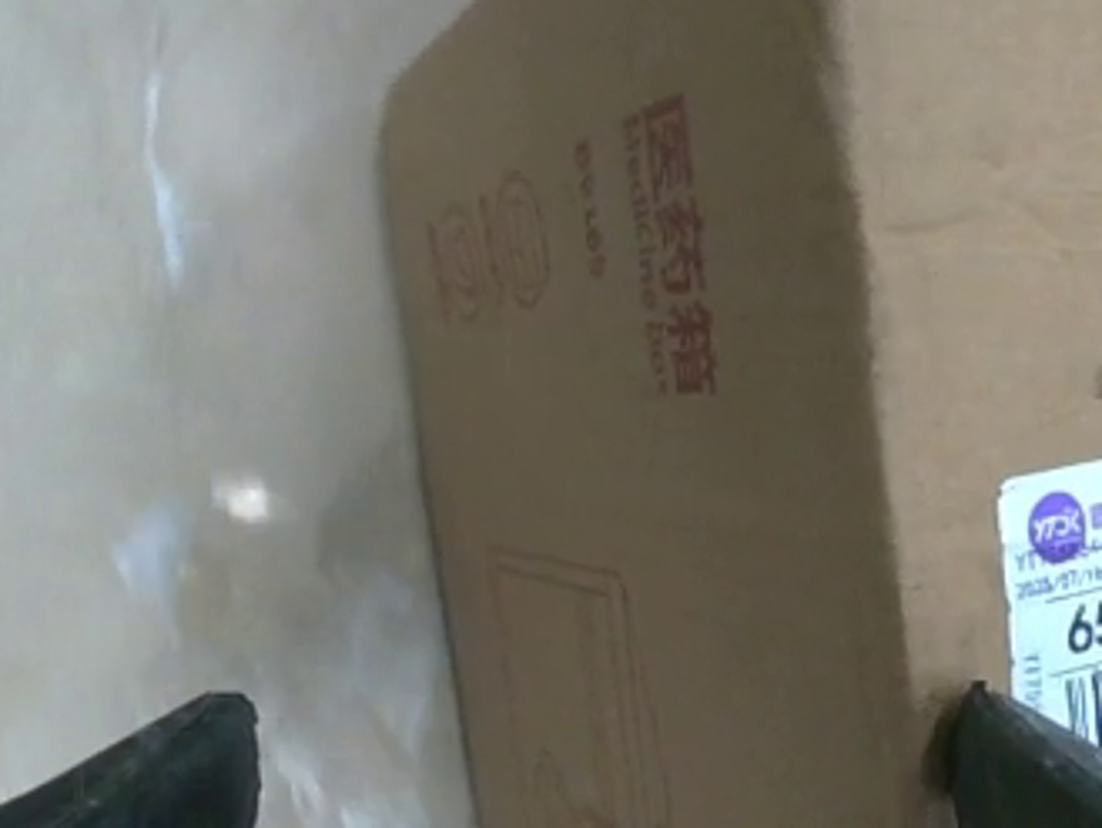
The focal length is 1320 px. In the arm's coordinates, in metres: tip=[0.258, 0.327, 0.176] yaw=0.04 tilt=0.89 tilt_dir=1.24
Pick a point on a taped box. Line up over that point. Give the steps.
Taped box: at (1029, 216)
Spot straight below the gripper: (310, 599)
Error right in the picture ≈ 0.042 m
Error up in the picture ≈ 0.055 m
Picture right, in the arm's axes = (cos(yaw), sin(yaw)) = (cos(0.04), sin(0.04)) = (0.999, 0.040)
Picture up, in the arm's axes = (-sin(yaw), cos(yaw)) = (-0.040, 0.999)
Move = error right × picture right + error up × picture up = 0.042 × (0.999, 0.040) + 0.055 × (-0.040, 0.999) = (0.040, 0.057) m
Target = tip + move = (0.258, 0.327) + (0.040, 0.057) = (0.298, 0.384) m
Distance to move = √(0.040² + 0.057²) = 0.070 m
Lined up before the move (within 0.02 m)? 0.070 ≥ 0.02, so no
